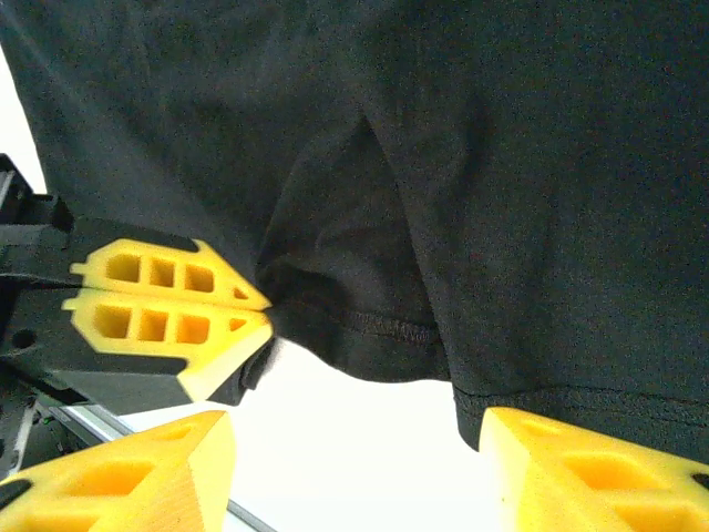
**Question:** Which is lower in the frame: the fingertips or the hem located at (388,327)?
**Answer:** the fingertips

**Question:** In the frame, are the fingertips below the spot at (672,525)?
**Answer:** no

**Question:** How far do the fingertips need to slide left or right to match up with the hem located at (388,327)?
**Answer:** right by 0.013 m

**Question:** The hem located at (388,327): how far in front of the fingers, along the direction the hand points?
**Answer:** ~0.067 m

